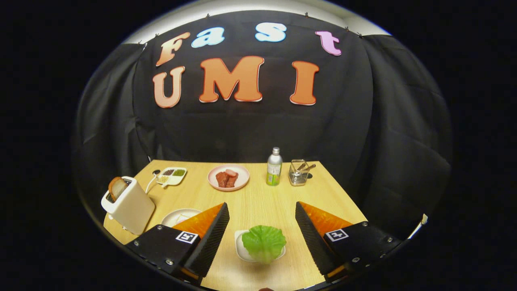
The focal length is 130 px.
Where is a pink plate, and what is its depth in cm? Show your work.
Position in the image: (244, 178)
Endpoints: (207, 177), (249, 177)
Apparent size = 249 − 207 = 42 px
Physical size ≈ 20.5 cm
Depth = focal length × physical size / apparent size = 130 × 20.5 / 42 = 63.5 cm
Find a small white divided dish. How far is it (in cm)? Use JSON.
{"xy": [173, 176], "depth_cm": 56.2}
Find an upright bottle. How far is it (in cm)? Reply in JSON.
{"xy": [274, 167], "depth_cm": 52.7}
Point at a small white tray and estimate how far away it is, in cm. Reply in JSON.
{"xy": [240, 248], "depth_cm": 27.2}
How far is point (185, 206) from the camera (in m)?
0.41
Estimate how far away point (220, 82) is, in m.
0.61
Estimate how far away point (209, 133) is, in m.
0.77
